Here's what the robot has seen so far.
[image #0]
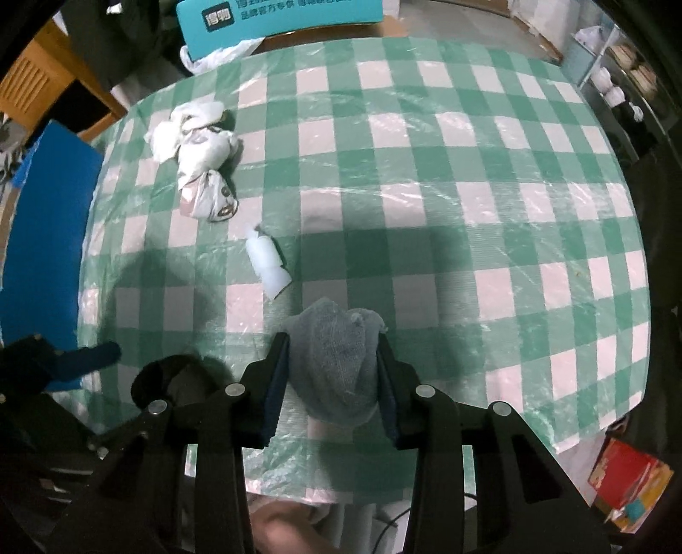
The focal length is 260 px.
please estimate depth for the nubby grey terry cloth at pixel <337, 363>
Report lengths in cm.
9.3 cm
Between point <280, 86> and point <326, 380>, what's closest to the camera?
point <326, 380>
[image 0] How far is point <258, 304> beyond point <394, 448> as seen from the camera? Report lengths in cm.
4.7 cm
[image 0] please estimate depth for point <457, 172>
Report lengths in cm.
17.6 cm
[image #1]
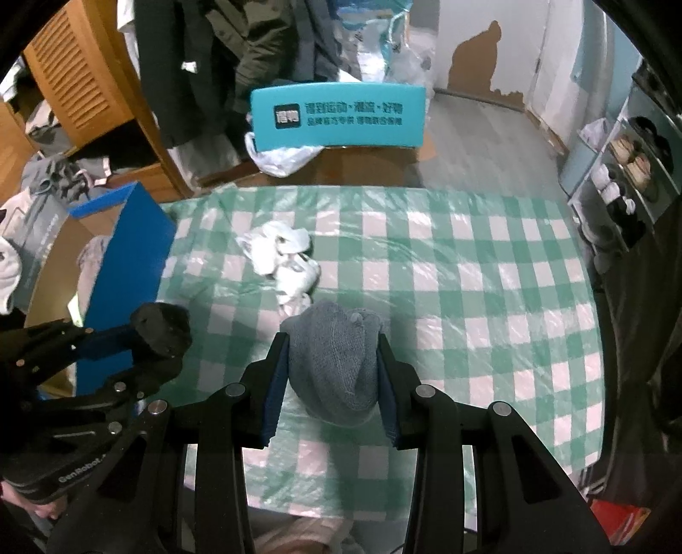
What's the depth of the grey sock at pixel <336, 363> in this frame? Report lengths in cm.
9.3 cm
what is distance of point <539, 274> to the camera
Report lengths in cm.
27.3 cm
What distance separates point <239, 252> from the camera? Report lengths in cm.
32.4 cm
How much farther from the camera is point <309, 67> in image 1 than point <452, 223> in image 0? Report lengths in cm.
23.2 cm
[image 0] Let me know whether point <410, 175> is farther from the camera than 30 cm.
no
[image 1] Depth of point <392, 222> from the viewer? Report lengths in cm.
32.6 cm
